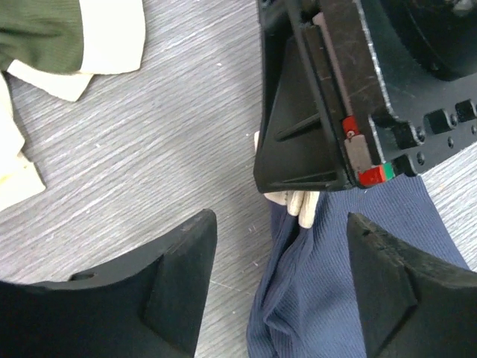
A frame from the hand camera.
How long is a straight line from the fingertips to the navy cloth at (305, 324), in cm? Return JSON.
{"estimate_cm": 8.8}

